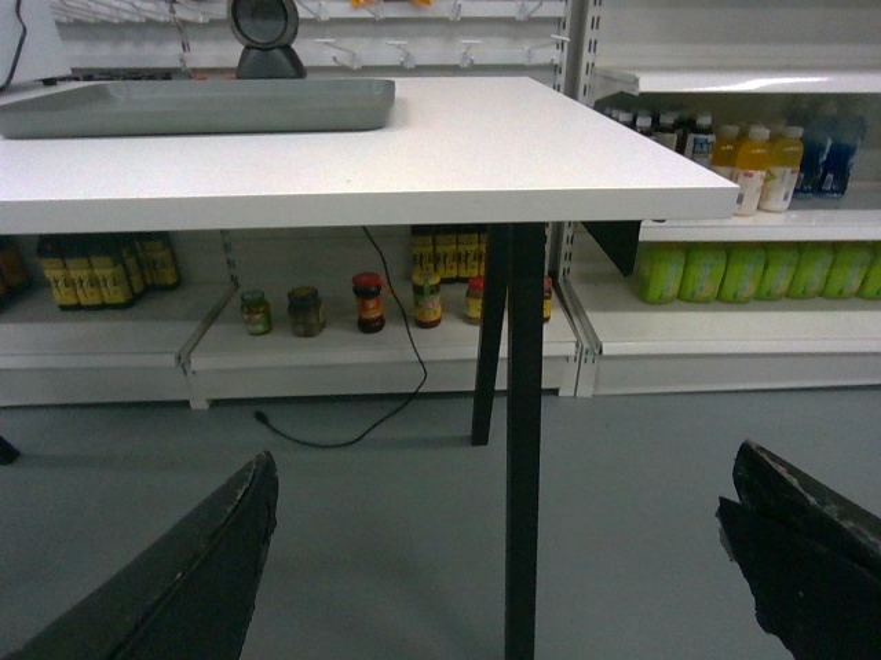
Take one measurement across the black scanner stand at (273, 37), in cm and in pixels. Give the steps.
True size: about 7.8 cm
Edges: (241, 42), (297, 35)
Size in the image = sqrt((297 - 241)^2 + (42 - 35)^2) = 56 px
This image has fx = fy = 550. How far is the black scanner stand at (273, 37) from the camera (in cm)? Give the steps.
Distance = focal length * true size / size in the image = 550 * 7.8 / 56 = 76.6 cm
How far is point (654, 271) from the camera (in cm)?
142.5
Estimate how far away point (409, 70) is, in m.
1.363
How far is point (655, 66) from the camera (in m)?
1.343
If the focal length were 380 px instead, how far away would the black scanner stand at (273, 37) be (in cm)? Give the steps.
Distance = focal length * true size / size in the image = 380 * 7.8 / 56 = 52.9 cm
